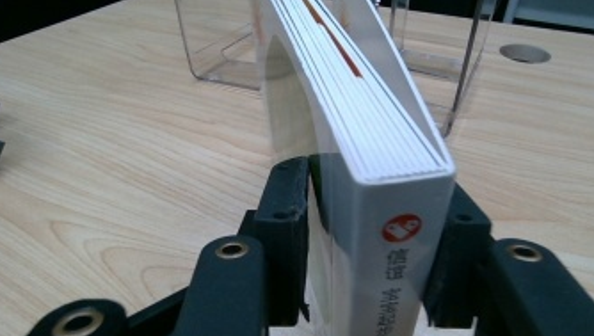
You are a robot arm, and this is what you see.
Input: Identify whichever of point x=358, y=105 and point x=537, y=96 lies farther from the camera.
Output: For point x=358, y=105 versus point x=537, y=96, the deeper object is point x=537, y=96.
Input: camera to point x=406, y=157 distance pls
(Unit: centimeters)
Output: From where the picture was taken, point x=406, y=157 is about 7 cm away.
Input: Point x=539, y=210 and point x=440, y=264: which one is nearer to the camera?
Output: Of point x=440, y=264 and point x=539, y=210, the one nearer the lens is point x=440, y=264.
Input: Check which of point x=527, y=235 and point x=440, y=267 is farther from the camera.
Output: As for point x=527, y=235 and point x=440, y=267, the farther away is point x=527, y=235.
